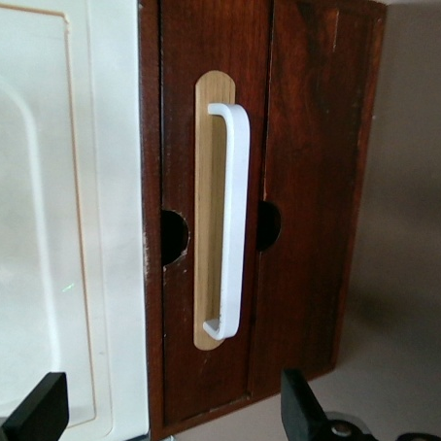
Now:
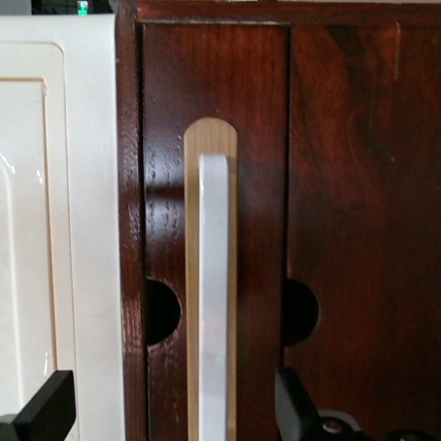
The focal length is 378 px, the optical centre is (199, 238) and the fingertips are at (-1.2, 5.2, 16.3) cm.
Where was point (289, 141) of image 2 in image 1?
[269, 94]
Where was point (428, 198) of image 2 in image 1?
[344, 140]
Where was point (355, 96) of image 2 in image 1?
[310, 62]
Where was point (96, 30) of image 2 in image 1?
out of view
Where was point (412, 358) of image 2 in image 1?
[328, 251]
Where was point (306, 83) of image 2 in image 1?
[281, 47]
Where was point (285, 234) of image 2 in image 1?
[261, 167]
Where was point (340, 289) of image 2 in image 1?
[293, 207]
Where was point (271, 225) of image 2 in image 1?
[253, 161]
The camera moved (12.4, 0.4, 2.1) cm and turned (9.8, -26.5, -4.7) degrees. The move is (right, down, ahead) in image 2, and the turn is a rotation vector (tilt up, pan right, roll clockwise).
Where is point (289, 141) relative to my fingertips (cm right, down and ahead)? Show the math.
Same point in image 1: (269, 94)
Lens distortion: small
Without the rotation = (269, 94) rotated by (-9.8, 26.5, 4.7) degrees = (486, 156)
Disparity in x = 486 - 289 = 197 px
Pixels from centre = 486 - 199 = 287 px
Depth = (focal length · move right - pixels from centre · move ahead) / disparity = (378 · 12.4 - 287 · 2.1) / 197 = (4687.2 - 602.7) / 197 = 4084.5 / 197 = 20.7 cm
Right of the camera = (x - centre x) · depth / focal length = (289 - 199) · 20.7 / 378 = 4.9 cm
Down from the camera = (y - centre y) · depth / focal length = (141 - 238) · 20.7 / 378 = -5.3 cm
From the fingertips = (right, down, depth) - fingertips = (4.9, -5.3, 20.7) - (-1.2, 5.2, 16.3) = (6.1, -10.5, 4.4) cm
If I closed now, would that point be between the fingertips? no
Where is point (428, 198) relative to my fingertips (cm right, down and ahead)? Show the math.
Same point in image 1: (344, 140)
Lens distortion: small
Without the rotation = (344, 140) rotated by (-9.8, 26.5, 4.7) degrees = (609, 209)
Disparity in x = 609 - 428 = 181 px
Pixels from centre = 609 - 199 = 410 px
Depth = (focal length · move right - pixels from centre · move ahead) / disparity = (378 · 12.4 - 410 · 2.1) / 181 = (4687.2 - 861) / 181 = 3826.2 / 181 = 21.1 cm
Right of the camera ≈ 12.9 cm
Down from the camera ≈ -2.3 cm
From the fingertips = (right, down, depth) - fingertips = (12.9, -2.3, 21.1) - (-1.2, 5.2, 16.3) = (14.1, -7.5, 4.8) cm
If I closed now, would that point be between the fingertips? no
